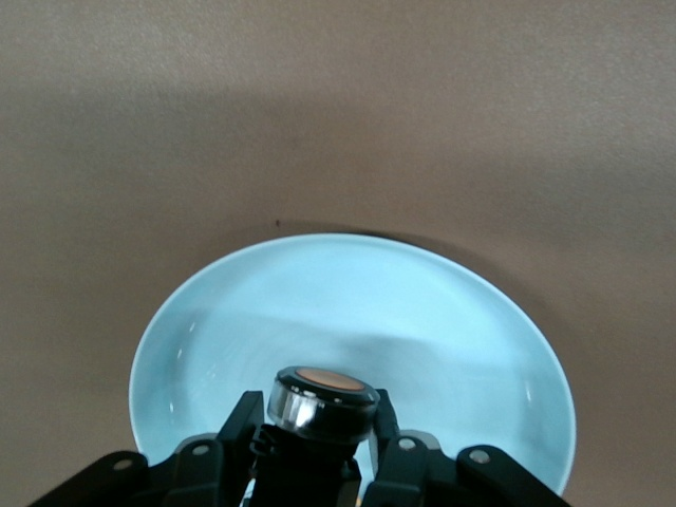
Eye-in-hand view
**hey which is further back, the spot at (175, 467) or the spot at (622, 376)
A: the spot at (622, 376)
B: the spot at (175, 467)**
A

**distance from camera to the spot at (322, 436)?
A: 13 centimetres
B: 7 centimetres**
A

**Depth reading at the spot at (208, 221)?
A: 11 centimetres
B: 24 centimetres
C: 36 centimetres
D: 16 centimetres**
D

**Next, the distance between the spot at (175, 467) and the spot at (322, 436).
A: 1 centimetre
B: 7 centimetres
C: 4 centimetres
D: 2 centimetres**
C

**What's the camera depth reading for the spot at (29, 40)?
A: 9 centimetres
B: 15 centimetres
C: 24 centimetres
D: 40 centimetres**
B

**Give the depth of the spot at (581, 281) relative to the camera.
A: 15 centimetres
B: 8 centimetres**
A

